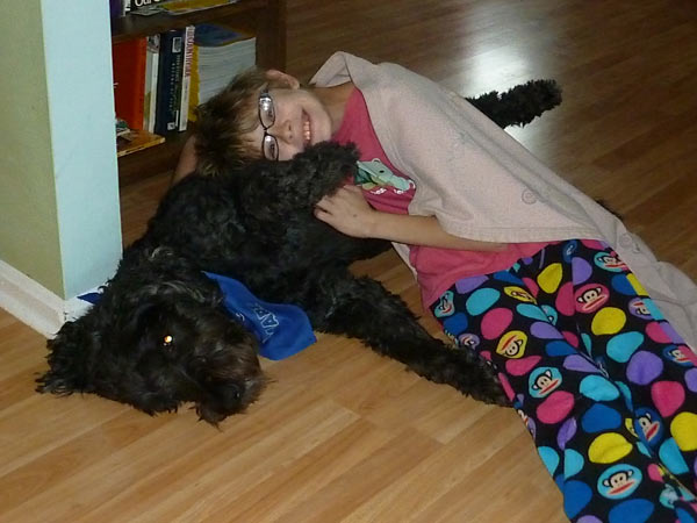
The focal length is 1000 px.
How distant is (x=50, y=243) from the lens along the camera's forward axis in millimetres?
2121

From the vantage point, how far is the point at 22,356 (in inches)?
85.9

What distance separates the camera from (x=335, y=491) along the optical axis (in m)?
1.83

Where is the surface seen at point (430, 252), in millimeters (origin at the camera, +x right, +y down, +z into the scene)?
(186, -20, 2258)

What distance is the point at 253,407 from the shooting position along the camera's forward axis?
2047mm

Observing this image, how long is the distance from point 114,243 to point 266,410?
517mm

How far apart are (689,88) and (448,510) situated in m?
2.52

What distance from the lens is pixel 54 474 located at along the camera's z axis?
186cm

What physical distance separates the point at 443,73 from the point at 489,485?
2.28 meters

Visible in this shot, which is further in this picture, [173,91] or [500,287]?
[173,91]

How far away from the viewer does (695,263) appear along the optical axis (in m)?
2.58

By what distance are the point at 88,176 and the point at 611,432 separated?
3.78ft

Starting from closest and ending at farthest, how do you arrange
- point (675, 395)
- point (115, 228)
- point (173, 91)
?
point (675, 395) → point (115, 228) → point (173, 91)

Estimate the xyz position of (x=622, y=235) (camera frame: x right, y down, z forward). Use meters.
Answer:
(0.61, -0.06, 2.22)

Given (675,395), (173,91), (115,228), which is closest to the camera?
(675,395)

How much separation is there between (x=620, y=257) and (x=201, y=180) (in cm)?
93

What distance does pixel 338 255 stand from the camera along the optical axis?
2.29 meters

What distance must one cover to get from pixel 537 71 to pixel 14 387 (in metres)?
2.55

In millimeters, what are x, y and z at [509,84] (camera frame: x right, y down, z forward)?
(613, -675, 3791)

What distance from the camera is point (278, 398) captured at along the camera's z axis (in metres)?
2.08

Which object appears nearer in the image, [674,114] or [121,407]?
[121,407]

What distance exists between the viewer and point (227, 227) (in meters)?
2.12
